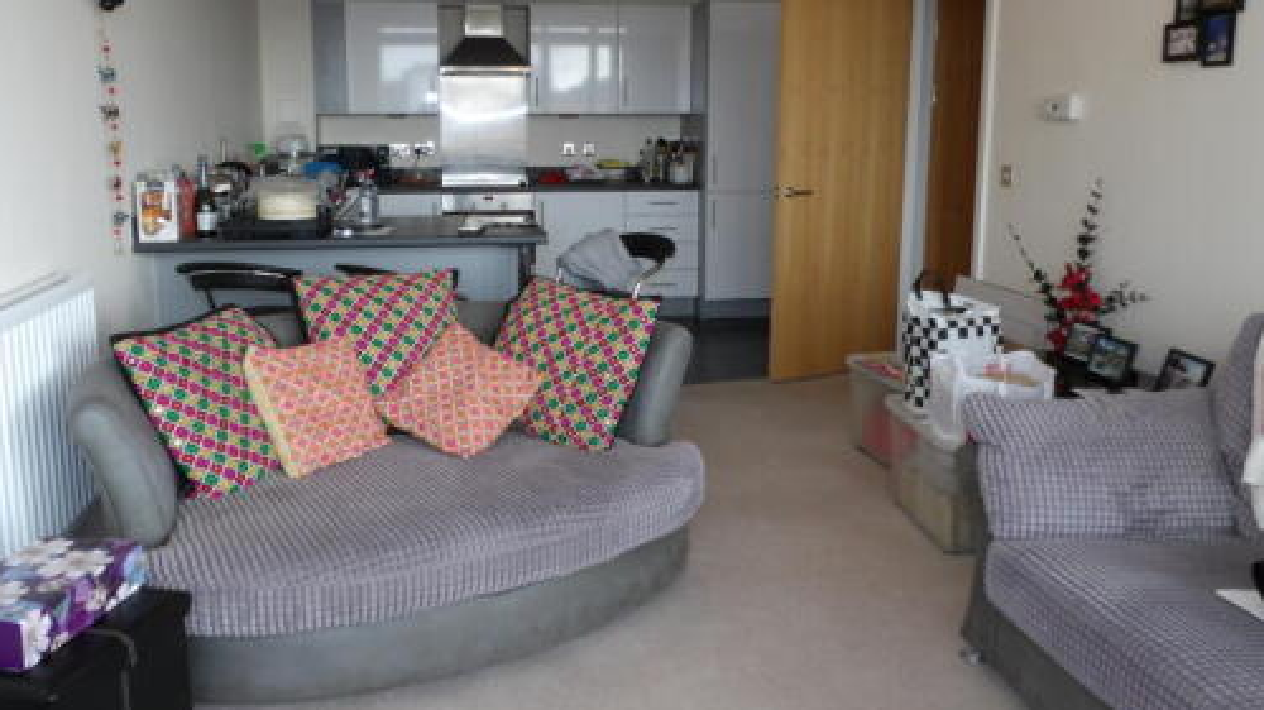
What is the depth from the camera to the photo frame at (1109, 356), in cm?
357.7
